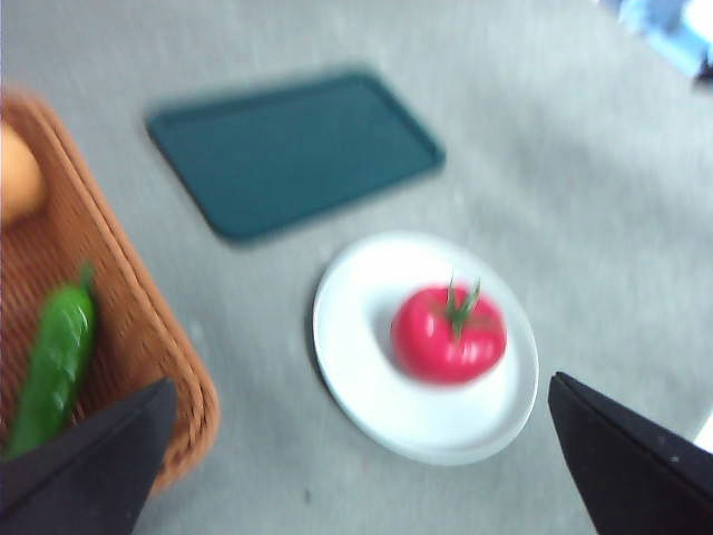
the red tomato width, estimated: 87 millimetres
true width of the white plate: 195 millimetres
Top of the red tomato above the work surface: 60 millimetres
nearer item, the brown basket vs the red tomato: The brown basket
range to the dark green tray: 480 millimetres
